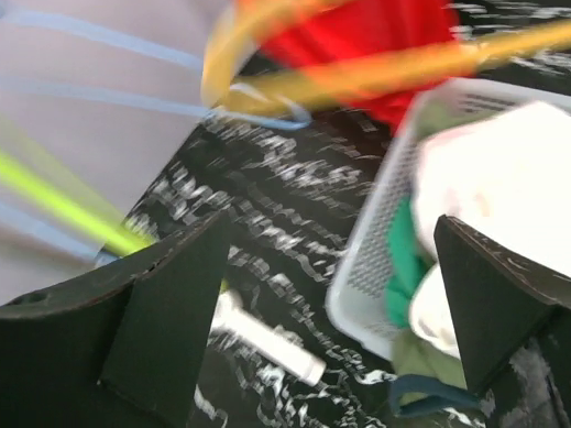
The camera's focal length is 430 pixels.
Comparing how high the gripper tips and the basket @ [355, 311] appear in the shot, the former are higher.
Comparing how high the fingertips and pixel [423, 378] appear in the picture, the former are higher.
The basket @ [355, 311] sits 38.1 centimeters from the gripper's fingertips.
